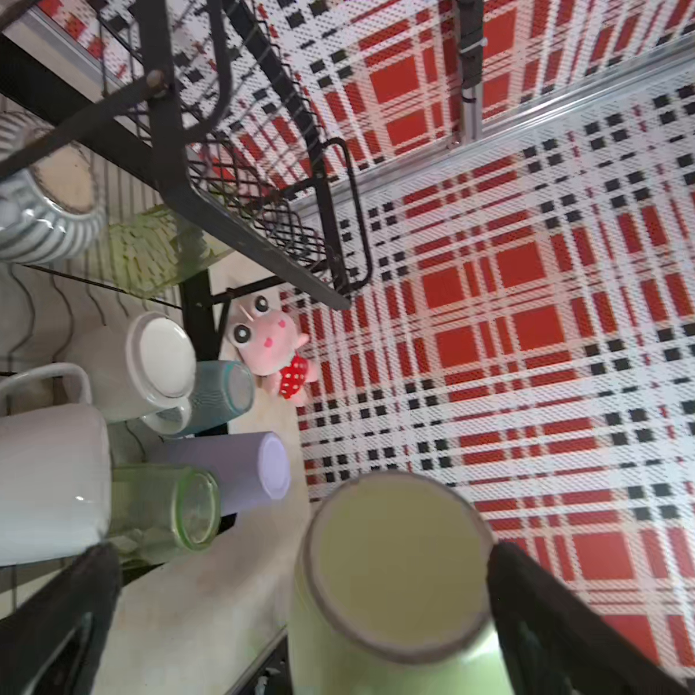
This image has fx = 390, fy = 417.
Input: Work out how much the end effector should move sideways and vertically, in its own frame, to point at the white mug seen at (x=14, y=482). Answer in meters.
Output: 0.164 meters to the left / 0.079 meters down
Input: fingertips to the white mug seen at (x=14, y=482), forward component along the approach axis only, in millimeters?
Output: about 104 millimeters
